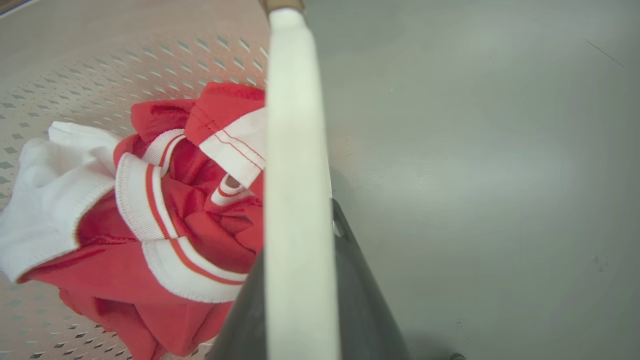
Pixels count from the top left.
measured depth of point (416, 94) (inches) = 10.2
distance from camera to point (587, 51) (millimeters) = 257
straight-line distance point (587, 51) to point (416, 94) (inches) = 8.1
